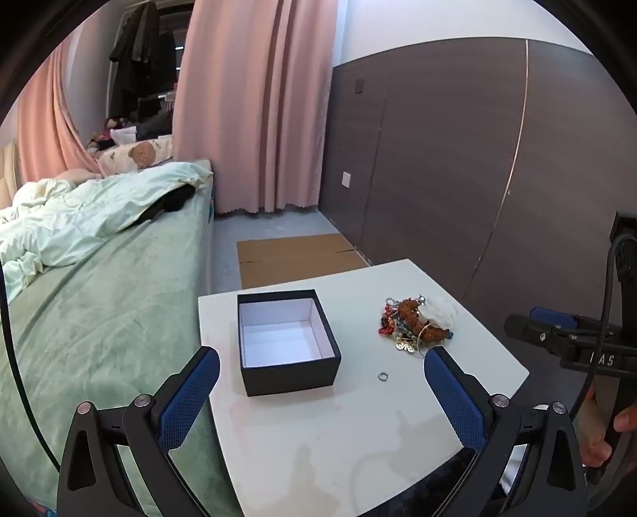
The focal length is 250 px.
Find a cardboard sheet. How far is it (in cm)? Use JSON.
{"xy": [268, 261], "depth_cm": 127.3}
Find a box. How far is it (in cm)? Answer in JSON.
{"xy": [288, 348], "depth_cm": 30.9}
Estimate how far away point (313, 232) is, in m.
1.586
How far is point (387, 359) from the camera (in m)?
0.312
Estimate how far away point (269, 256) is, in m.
1.315
